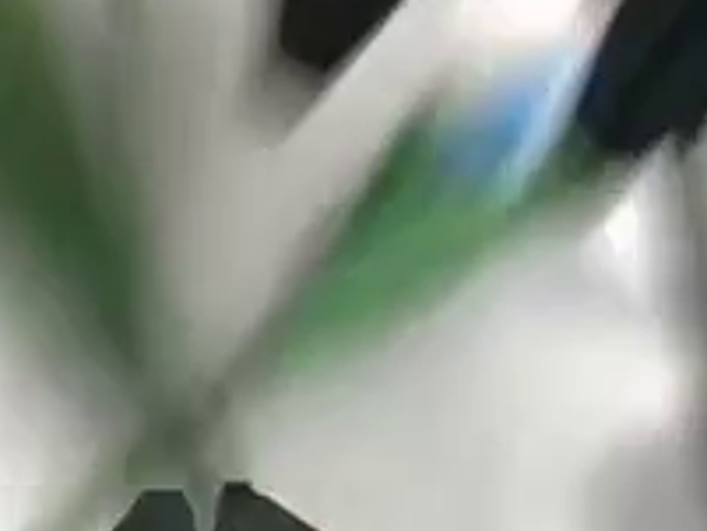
What distance is there between the surface at 434,420 and the surface at 198,318? -> 5.9 cm
Length of the straight line joining the surface at 694,304 and the surface at 466,349? -> 8.3 cm
Say the depth of the surface at 198,318. -> 22.6 cm
How do the surface at 694,304 and the surface at 466,349 compare, which is closer to the camera? -> The surface at 466,349
Find the distance between the surface at 539,508 and the camera. -> 26.0 cm
What's the 3D distance the surface at 378,335 to the surface at 209,1? -> 8.5 cm
What's the depth to the surface at 209,1? -> 26.1 cm
Quick one: depth of the surface at 378,335? -> 25.1 cm
